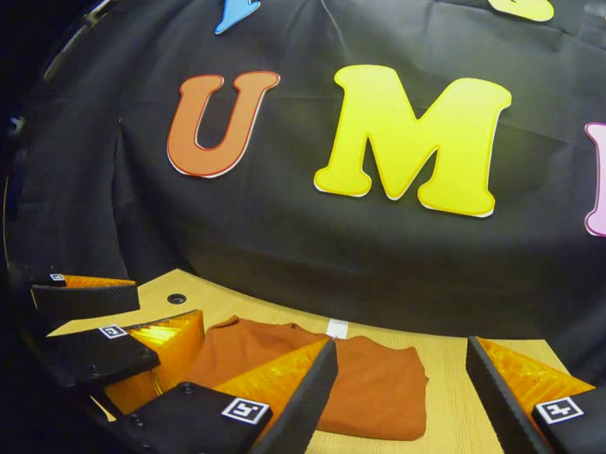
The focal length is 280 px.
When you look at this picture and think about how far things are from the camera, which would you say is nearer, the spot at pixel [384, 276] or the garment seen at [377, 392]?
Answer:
garment seen at [377, 392]
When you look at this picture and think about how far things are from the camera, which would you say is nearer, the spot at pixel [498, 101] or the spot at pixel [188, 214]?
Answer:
spot at pixel [498, 101]
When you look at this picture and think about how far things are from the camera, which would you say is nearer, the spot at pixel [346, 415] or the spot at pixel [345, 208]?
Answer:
spot at pixel [346, 415]
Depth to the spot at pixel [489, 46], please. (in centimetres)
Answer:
38.4
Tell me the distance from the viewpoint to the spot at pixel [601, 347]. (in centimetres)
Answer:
38.8
